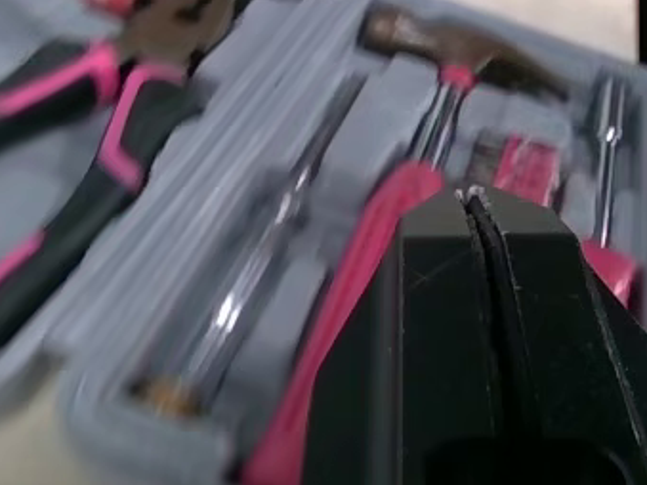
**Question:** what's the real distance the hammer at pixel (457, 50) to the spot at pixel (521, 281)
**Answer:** 7.9 inches

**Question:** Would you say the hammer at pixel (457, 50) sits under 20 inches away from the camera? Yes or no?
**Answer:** yes

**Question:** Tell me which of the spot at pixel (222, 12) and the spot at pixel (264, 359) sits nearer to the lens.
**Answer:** the spot at pixel (264, 359)

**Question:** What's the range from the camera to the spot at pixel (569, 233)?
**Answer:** 3.0 inches

